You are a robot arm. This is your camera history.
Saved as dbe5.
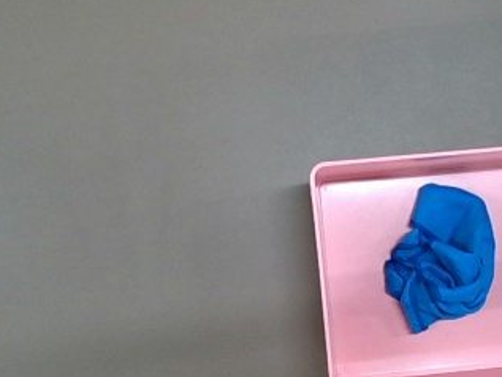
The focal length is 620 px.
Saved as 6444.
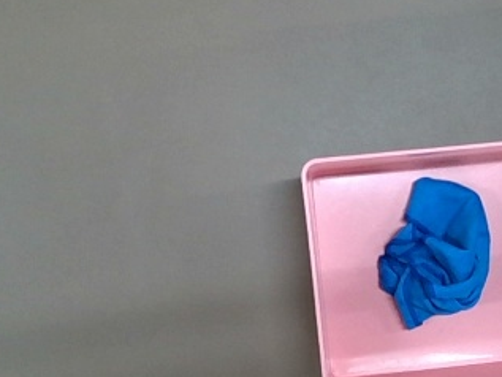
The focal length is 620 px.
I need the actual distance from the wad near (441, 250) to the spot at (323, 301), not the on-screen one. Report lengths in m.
0.14 m
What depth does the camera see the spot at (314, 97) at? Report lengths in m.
0.63 m
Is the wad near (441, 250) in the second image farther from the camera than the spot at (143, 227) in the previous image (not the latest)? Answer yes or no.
no
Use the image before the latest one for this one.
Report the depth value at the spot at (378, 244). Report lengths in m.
0.63 m
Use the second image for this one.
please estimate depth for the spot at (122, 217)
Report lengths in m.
0.65 m
